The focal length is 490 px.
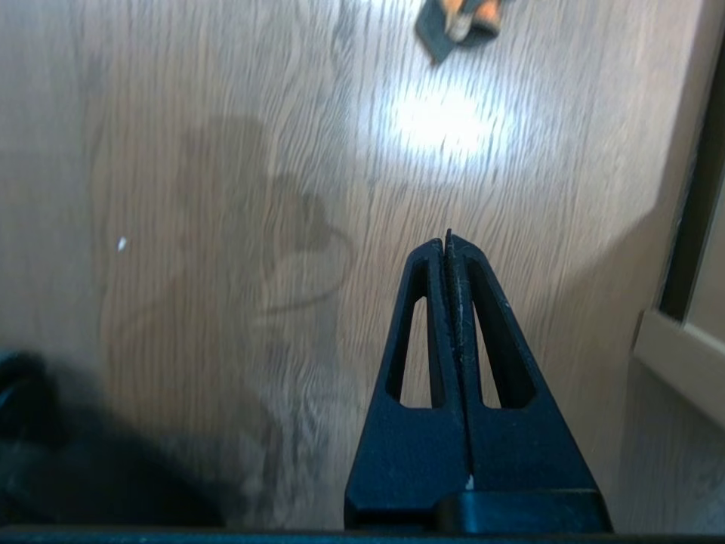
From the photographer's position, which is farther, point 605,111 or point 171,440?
point 171,440

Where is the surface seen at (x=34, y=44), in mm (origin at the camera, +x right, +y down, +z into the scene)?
(-305, -213, 473)

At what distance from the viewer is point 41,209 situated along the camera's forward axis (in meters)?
0.513

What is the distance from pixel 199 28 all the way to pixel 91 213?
21.5 centimetres

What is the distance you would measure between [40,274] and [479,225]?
0.470 meters

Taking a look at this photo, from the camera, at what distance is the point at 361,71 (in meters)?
0.490

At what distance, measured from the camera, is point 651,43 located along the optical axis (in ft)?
1.608

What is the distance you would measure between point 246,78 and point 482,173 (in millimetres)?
262

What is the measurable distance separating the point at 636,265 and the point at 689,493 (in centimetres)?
36.6

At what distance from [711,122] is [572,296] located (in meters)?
0.236

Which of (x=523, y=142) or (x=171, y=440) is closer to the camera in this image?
(x=523, y=142)

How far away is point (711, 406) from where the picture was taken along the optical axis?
1.435ft

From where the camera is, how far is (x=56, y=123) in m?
0.492

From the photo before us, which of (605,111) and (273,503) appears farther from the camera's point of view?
(273,503)

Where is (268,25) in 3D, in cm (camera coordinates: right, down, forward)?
(-9.1, -24.0, 47.6)

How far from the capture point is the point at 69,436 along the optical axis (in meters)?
0.581

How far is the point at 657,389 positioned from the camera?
596 mm

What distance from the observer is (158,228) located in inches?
20.57

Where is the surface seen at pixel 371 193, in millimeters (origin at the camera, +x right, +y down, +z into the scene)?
(9, -85, 522)

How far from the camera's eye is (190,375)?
0.567 meters

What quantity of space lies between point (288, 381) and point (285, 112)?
0.301 meters
